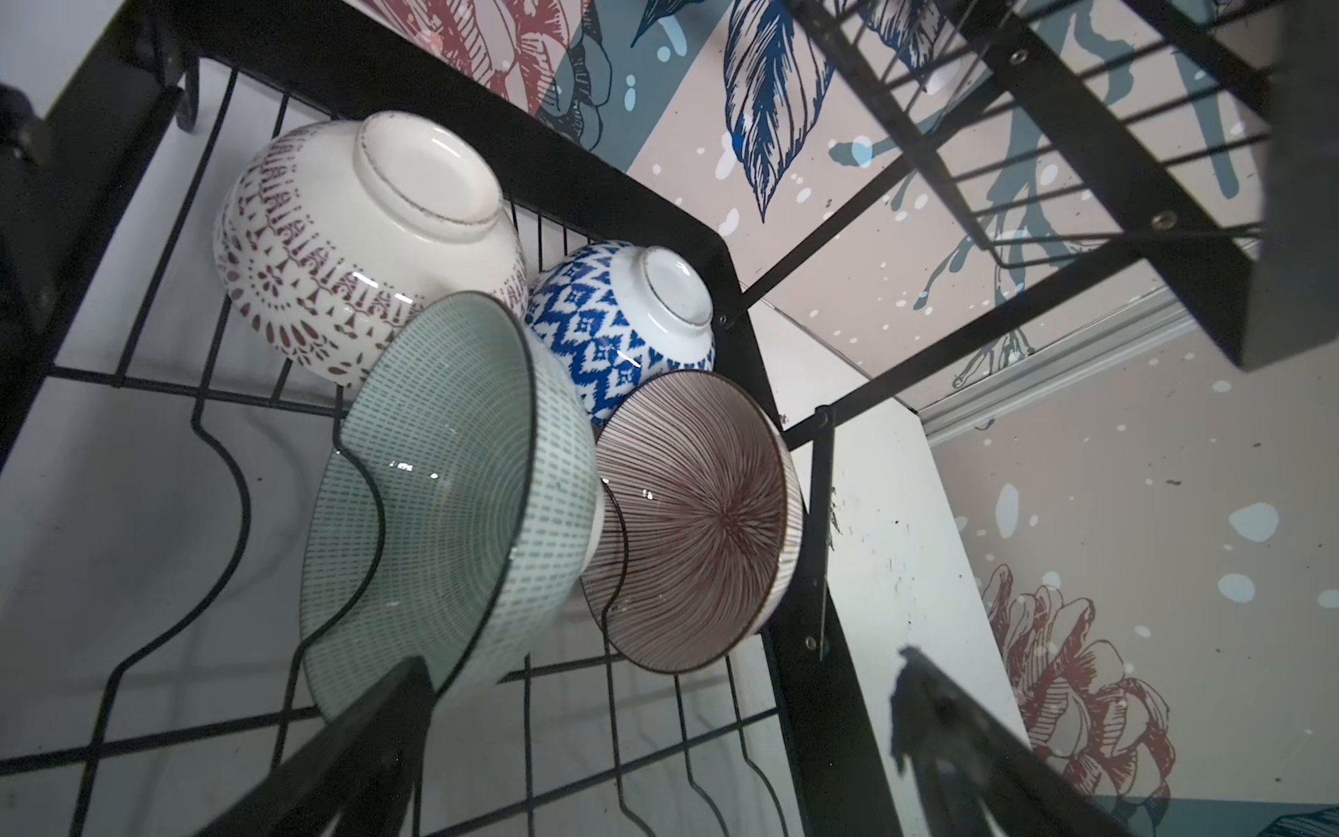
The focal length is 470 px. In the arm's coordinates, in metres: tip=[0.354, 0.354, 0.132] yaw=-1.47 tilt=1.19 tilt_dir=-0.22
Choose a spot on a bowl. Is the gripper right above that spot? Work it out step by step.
Bowl: pixel (690, 448)
Spot straight below the gripper: (458, 718)
Gap right in the picture ≈ 0.073 m
Gap up in the picture ≈ 0.110 m
Picture right, in the arm's axes = (cos(yaw), sin(yaw)) = (cos(-1.47), sin(-1.47)) = (0.101, -0.995)
Picture up, in the arm's axes = (-sin(yaw), cos(yaw)) = (0.995, 0.101)
Move = gap right · picture right + gap up · picture up = 0.073 · (0.101, -0.995) + 0.110 · (0.995, 0.101) = (0.117, -0.062) m
New position = tip + move = (0.354, 0.354) + (0.117, -0.062) = (0.471, 0.292) m
Length of the move = √(0.117² + (-0.062)²) = 0.132 m
Lined up (within 0.02 m)? 0.132 ≥ 0.02, so no
